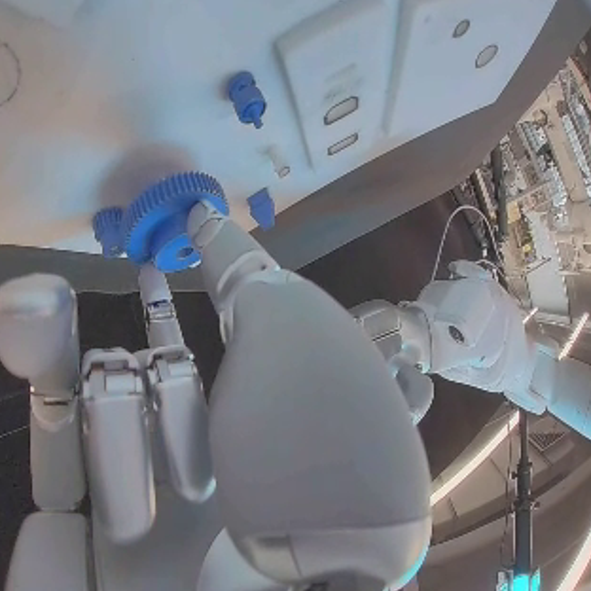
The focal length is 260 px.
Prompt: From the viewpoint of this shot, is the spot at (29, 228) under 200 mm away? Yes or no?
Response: Yes.

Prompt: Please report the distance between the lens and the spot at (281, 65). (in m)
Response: 0.103 m.

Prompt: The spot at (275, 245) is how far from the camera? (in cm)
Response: 37.8 cm.

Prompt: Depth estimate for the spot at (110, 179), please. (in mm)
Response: 104 mm.

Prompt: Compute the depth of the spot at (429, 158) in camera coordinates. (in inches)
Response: 12.2 in.

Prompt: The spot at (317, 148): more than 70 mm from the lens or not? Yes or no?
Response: Yes.

